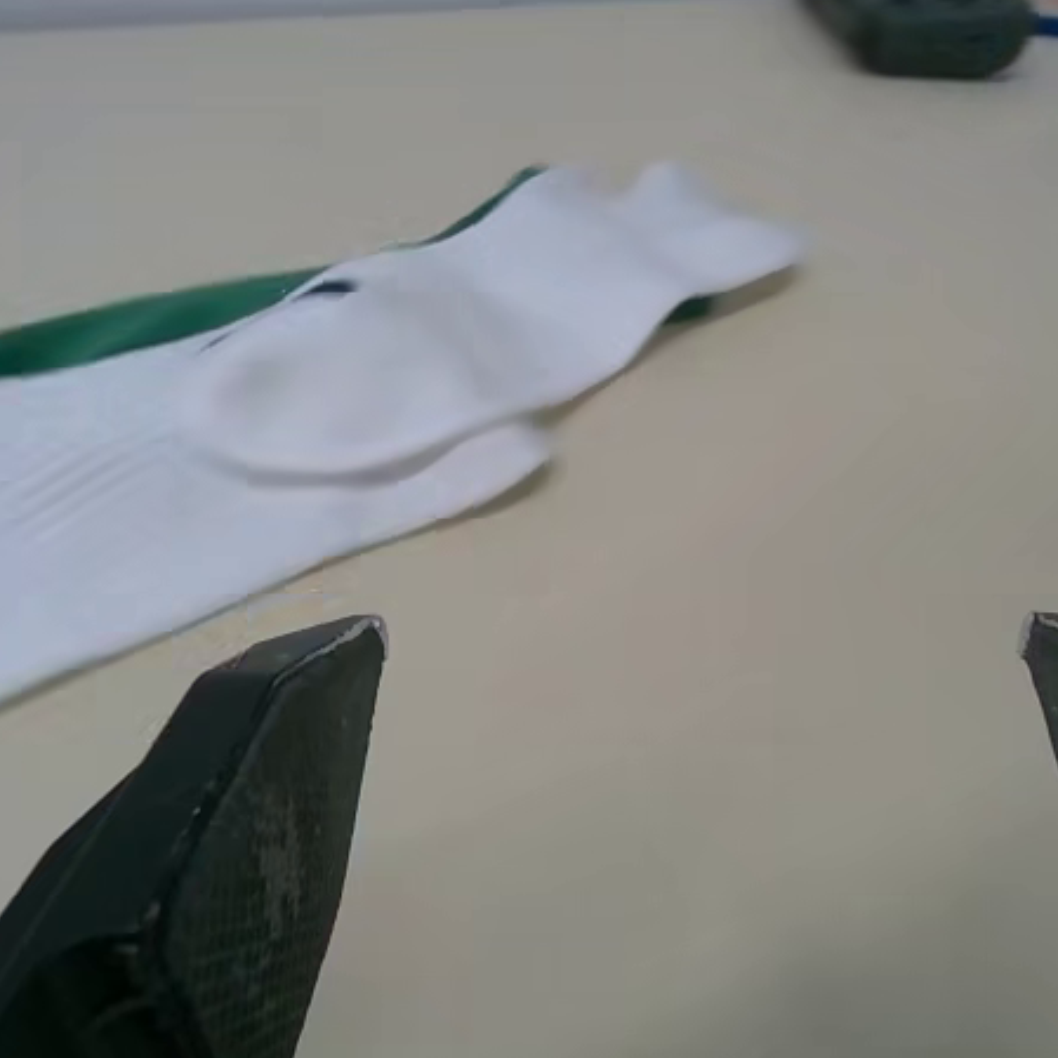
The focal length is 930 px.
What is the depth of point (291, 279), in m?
0.280
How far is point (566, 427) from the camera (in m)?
0.281
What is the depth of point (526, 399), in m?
0.257
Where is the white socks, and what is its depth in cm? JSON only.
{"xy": [342, 415], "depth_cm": 23.3}
